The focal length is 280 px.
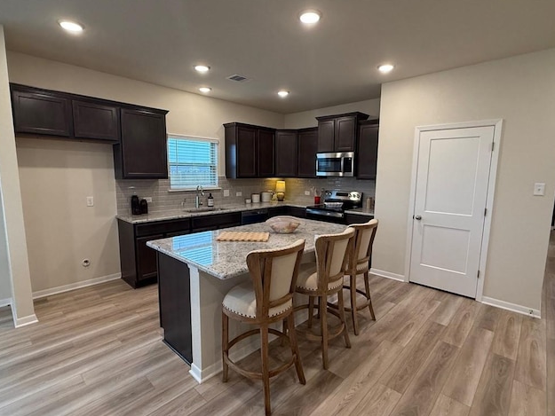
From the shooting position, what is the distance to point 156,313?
301 cm

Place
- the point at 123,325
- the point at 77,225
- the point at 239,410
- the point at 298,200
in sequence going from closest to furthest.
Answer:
the point at 239,410, the point at 123,325, the point at 77,225, the point at 298,200

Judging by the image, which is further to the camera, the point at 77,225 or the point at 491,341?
the point at 77,225

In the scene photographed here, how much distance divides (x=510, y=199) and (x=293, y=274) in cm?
275

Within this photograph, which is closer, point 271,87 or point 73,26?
point 73,26

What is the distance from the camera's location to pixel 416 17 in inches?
88.0

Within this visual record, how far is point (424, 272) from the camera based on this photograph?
3766 mm

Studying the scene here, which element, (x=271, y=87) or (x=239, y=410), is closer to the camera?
(x=239, y=410)

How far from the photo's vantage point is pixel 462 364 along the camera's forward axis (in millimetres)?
2248

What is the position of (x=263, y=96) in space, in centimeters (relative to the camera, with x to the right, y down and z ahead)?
(-23, -184, 467)

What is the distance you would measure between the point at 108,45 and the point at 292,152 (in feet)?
11.2

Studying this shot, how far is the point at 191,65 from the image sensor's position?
3.31 metres

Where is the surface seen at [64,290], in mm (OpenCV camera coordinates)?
(-2654, 1028, 3544)

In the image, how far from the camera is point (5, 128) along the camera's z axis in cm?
254

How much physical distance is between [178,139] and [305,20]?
112 inches

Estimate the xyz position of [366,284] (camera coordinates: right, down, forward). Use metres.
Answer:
(0.90, 0.78, 2.89)

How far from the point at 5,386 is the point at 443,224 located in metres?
4.39

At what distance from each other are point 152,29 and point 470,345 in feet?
12.9

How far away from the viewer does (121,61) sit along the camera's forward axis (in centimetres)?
321

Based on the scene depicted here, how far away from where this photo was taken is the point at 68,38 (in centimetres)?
267

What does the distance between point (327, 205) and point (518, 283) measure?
2627mm

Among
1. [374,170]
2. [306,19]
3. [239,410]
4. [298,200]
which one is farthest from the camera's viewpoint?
[298,200]

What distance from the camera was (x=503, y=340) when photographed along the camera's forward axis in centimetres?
258
